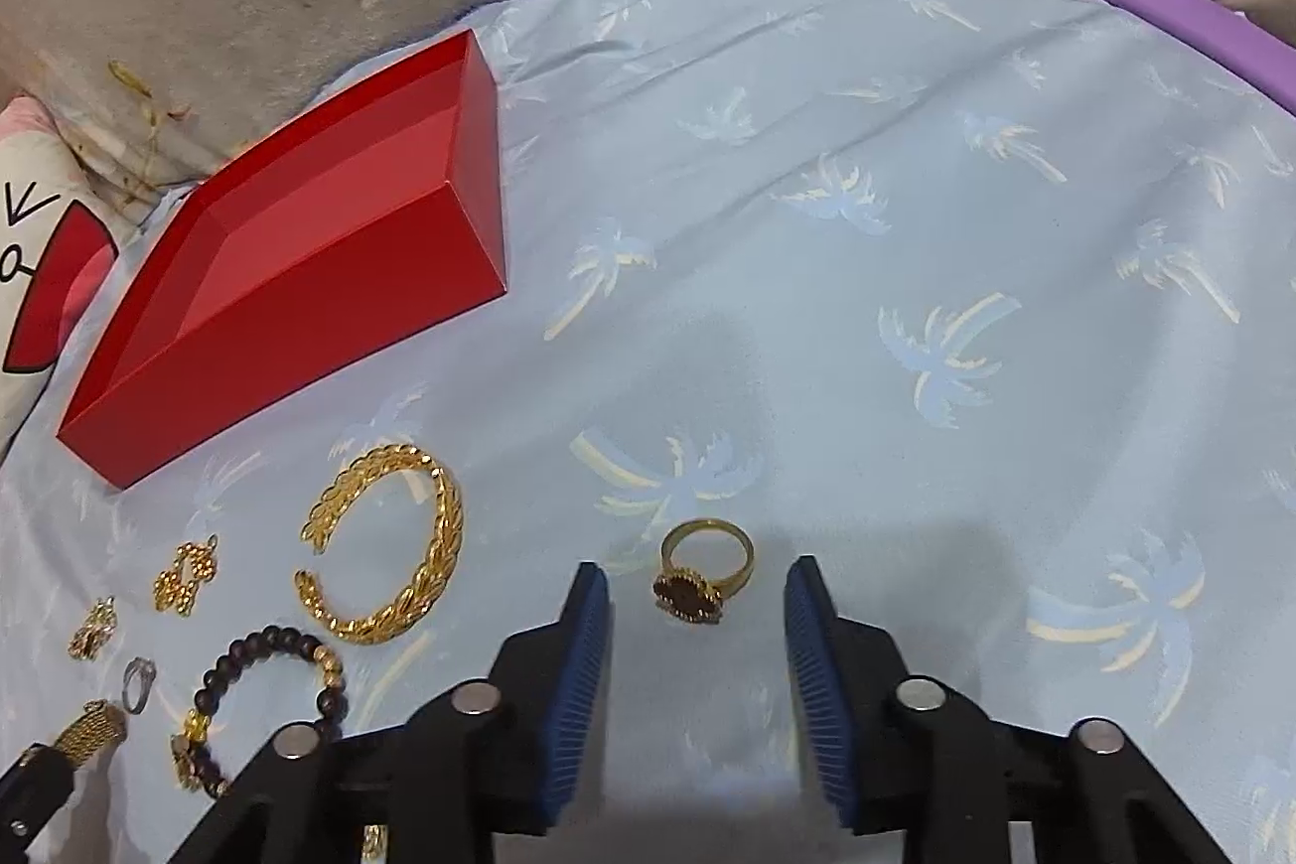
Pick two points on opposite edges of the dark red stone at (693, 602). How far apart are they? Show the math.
Real size ≈ 1.5 cm
Opposite edges: (655, 583), (719, 615)
Size in the image = √((719 − 655)² + (615 − 583)²) = 72 px
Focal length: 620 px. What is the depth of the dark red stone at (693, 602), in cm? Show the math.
Depth = focal length × real size / size in the image = 620 × 1.5 / 72 = 12.9 cm
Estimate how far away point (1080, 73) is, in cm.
24.4
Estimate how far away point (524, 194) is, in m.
0.251
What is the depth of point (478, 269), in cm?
19.8
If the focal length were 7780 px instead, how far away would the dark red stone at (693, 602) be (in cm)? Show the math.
Depth = focal length × real size / size in the image = 7780 × 1.5 / 72 = 162.1 cm
